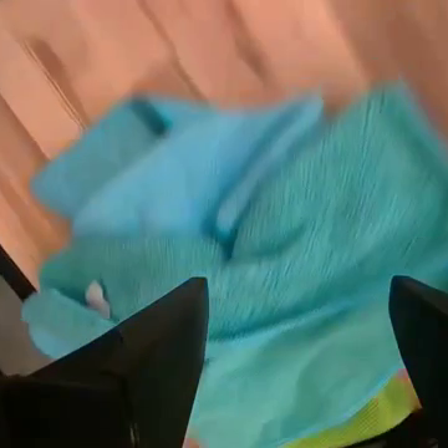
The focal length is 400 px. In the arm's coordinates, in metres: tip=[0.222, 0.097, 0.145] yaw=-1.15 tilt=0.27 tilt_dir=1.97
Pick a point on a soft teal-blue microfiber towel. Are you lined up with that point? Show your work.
Soft teal-blue microfiber towel: at (365, 212)
Spot straight below the gripper: (341, 195)
Offset right in the image ≈ 0.012 m
Offset up in the image ≈ -0.008 m
Image right, in the arm's axes = (cos(yaw), sin(yaw)) = (cos(-1.15), sin(-1.15)) = (0.408, -0.913)
Image up, in the arm's axes = (-sin(yaw), cos(yaw)) = (0.913, 0.408)
Move = offset right · image right + offset up · image up = 0.012 · (0.408, -0.913) + (-0.008) · (0.913, 0.408) = (-0.002, -0.014) m
New position = tip + move = (0.222, 0.097) + (-0.002, -0.014) = (0.220, 0.083) m
Length of the move = √((-0.002)² + (-0.014)²) = 0.014 m
Lined up (within 0.02 m)? 0.014 < 0.02, so yes
